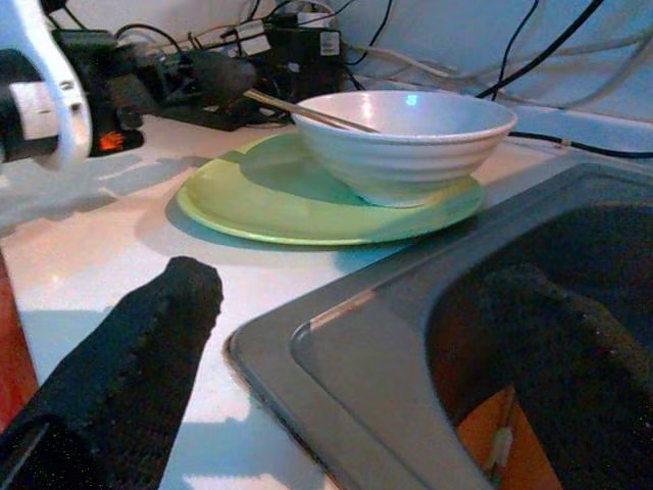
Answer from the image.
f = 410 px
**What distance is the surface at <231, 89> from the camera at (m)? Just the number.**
0.254

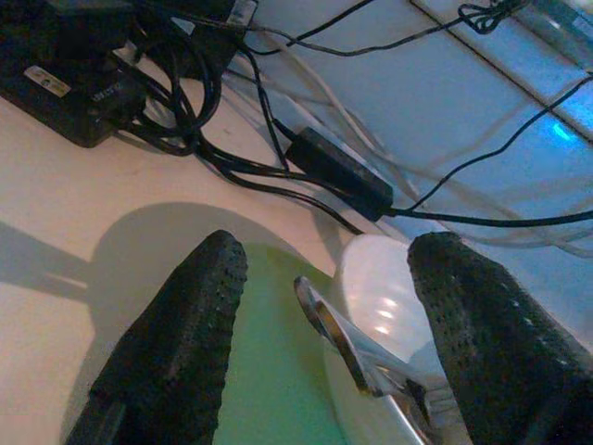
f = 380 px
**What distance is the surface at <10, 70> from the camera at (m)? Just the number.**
0.213

